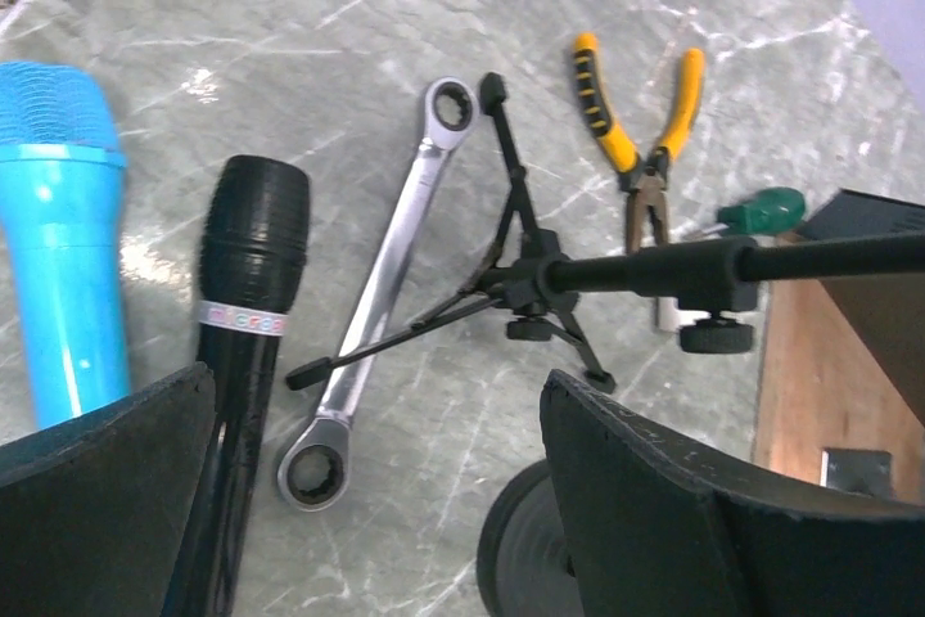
### If each half of the frame held a separate inventory, which half's inventory, left or right, would be missing the blue microphone located at (46,160)?
right

### Seen from the camera, in which direction would pushing the blue microphone located at (46,160) sideways never bring it nearer to the screwdriver located at (770,212): right or left?
left

### If the camera photo were rotated 180 degrees, which side of the black microphone located at (258,215) would the screwdriver located at (770,212) appear on: right or left?
left

